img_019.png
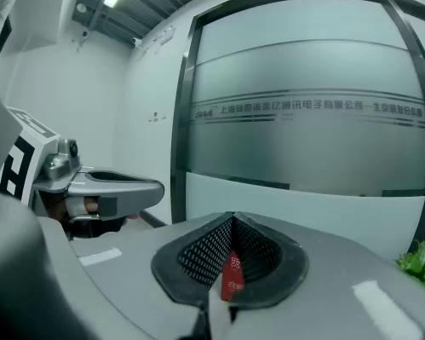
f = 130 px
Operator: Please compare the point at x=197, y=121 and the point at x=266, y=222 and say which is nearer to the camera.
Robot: The point at x=266, y=222.
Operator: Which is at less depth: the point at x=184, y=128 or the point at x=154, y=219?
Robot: The point at x=184, y=128.
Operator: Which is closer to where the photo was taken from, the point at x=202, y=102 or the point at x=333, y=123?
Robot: The point at x=333, y=123.
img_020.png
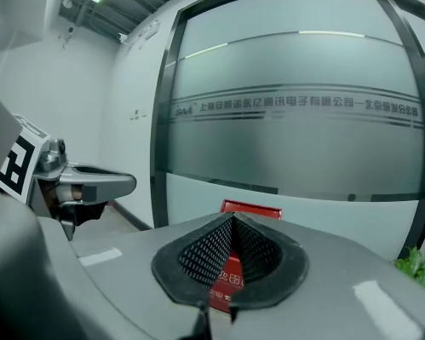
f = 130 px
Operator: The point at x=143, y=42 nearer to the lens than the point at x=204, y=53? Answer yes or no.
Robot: No.
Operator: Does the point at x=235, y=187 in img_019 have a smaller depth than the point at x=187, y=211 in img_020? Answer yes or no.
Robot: Yes.
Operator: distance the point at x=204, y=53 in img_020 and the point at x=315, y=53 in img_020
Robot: 0.838 m.
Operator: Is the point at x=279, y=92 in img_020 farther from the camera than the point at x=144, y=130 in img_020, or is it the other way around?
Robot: The point at x=144, y=130 in img_020.
